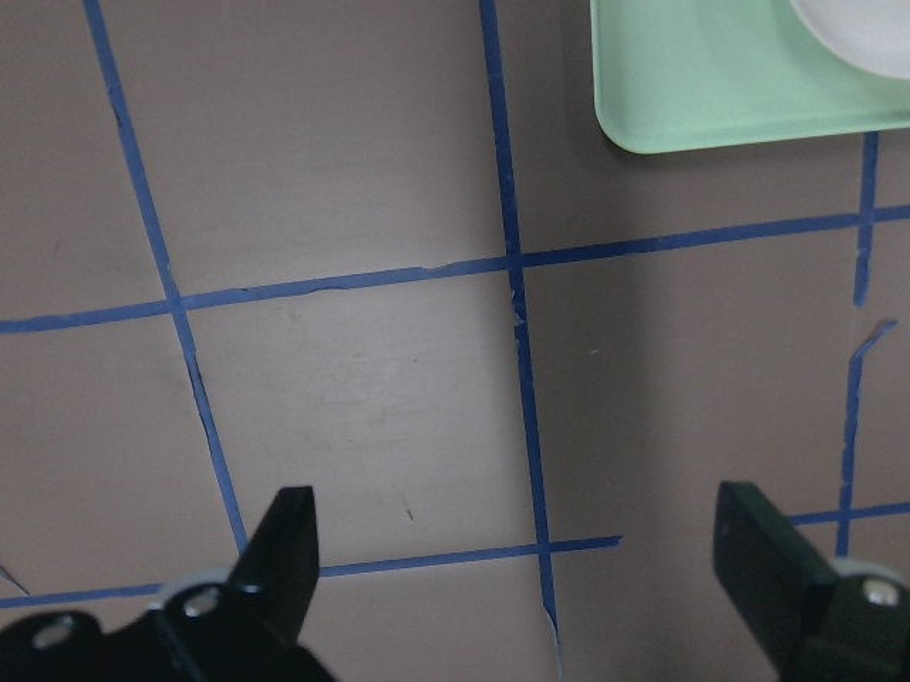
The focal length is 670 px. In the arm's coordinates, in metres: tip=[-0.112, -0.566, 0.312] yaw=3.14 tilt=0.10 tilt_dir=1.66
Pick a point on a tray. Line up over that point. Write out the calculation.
Tray: at (693, 74)
Going straight down, the gripper lands at: (488, 259)
Gap right in the picture ~ 0.128 m
Gap up in the picture ~ 0.115 m
Picture right, in the arm's axes = (cos(yaw), sin(yaw)) = (cos(3.14), sin(3.14)) = (-1.000, 0.002)
Picture up, in the arm's axes = (-sin(yaw), cos(yaw)) = (-0.002, -1.000)
Move = gap right * picture right + gap up * picture up = 0.128 * (-1.000, 0.002) + 0.115 * (-0.002, -1.000) = (-0.128, -0.115) m
New position = tip + move = (-0.112, -0.566) + (-0.128, -0.115) = (-0.240, -0.681) m
Length of the move = sqrt((-0.128)**2 + (-0.115)**2) = 0.172 m
Lined up before moving (within 0.02 m)? 0.172 >= 0.02, so no
